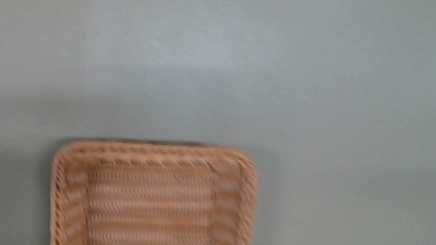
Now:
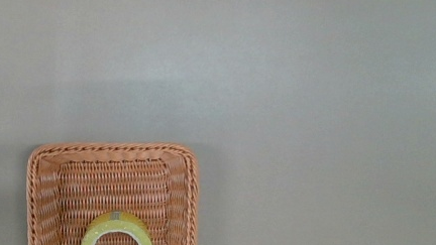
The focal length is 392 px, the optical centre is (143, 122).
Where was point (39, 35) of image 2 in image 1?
[71, 6]
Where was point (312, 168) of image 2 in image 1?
[380, 180]
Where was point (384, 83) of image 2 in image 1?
out of view
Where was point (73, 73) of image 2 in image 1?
[109, 54]
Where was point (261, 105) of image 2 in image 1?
[329, 104]
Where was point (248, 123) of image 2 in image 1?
[312, 124]
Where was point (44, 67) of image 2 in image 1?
[75, 45]
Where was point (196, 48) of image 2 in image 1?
[258, 32]
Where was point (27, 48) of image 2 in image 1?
[55, 21]
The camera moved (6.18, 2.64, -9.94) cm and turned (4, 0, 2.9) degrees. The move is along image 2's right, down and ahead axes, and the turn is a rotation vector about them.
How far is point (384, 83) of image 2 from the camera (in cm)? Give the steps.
Match in image 1: out of view, so can't triangulate
Depth by eye: about 63.8 cm
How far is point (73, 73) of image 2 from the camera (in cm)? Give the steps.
Match in image 1: (109, 54)
Lens distortion: small
With the camera's turn undone = (109, 54) rotated by (-4, 0, -2.9) degrees = (107, 84)
Parallax in x = 107 - 73 = 34 px
Pixels from centre = 107 - 143 = -36 px
Depth = (focal length * move right - pixels from centre * move ahead) / parallax = (392 * 6.18 - (-36) * (-9.94)) / 34 = (2422.56 - 357.84) / 34 = 2064.72 / 34 = 60.7 cm
